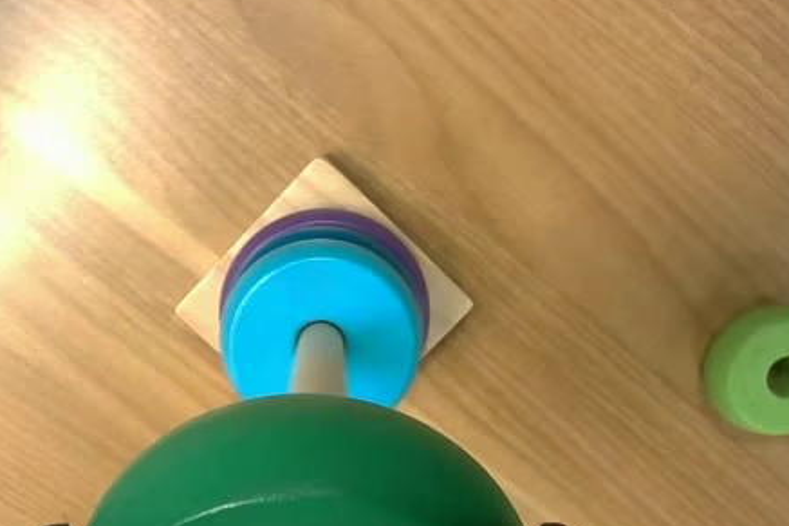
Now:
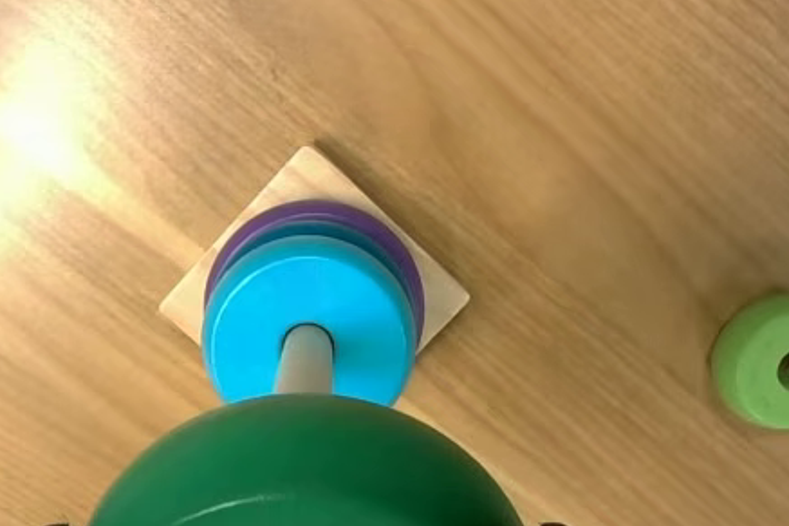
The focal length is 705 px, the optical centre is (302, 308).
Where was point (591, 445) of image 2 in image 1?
[588, 450]
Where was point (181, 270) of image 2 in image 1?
[196, 276]
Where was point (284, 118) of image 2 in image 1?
[297, 132]
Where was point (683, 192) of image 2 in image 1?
[675, 207]
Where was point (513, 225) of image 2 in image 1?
[514, 236]
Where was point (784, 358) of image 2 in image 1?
[773, 366]
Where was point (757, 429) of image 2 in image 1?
[748, 436]
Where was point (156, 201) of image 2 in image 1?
[173, 210]
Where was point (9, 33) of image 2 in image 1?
[39, 49]
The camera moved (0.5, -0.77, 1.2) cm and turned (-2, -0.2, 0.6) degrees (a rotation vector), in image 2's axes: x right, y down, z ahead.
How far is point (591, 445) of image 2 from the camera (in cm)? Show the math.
Match in image 1: (588, 450)
Lens distortion: small
With the camera's turn undone = (588, 450) rotated by (2, 0.2, -0.6) degrees = (590, 422)
Shift in y = 422 - 445 = -23 px
Pixels from centre = 422 - 308 = 114 px
Depth = (focal length × move down - pixels from centre × move ahead) / shift = (705 × (-0.77) - 114 × 1.2) / (-23) = (-542.85 - 136.8) / (-23) = -679.65 / (-23) = 29.6 cm
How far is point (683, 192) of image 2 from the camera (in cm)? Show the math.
Match in image 1: (675, 207)
Lens distortion: small
With the camera's turn undone = (675, 207) rotated by (2, 0.2, -0.6) degrees = (679, 178)
Shift in y = 178 - 192 = -14 px
Pixels from centre = 178 - 308 = -130 px
Depth = (focal length × move down - pixels from centre × move ahead) / shift = (705 × (-0.77) - (-130) × 1.2) / (-14) = (-542.85 - (-156)) / (-14) = -386.85 / (-14) = 27.6 cm
